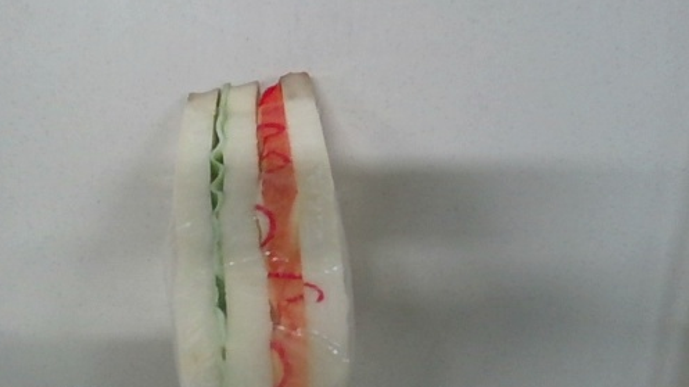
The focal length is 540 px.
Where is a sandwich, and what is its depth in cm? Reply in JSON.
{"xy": [258, 318], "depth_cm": 14.7}
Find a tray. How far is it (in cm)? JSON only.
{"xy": [524, 95], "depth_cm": 20.5}
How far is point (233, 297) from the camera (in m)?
0.15
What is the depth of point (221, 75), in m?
0.20
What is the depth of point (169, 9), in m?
0.19
